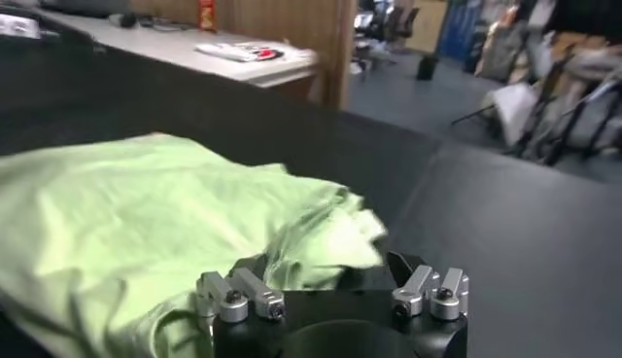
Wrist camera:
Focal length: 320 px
I need to know if point (x=86, y=108) is closer than 0.2 m to the camera.
Nope
I need to know: is point (x=543, y=316) over 0.33 m from the camera?
Nope
Do you think point (x=430, y=35) or point (x=63, y=104) is closer to the camera?
Point (x=63, y=104)
Of point (x=389, y=223) and point (x=138, y=83), which one is farther from the camera?
Point (x=138, y=83)
I'd like the distance from the camera to point (x=41, y=265).
~0.185 m
Distance from point (x=543, y=316) to point (x=389, y=223)?
~0.140 m
Measure how far point (x=63, y=104) and point (x=430, y=35) are from each other.
~7.216 m
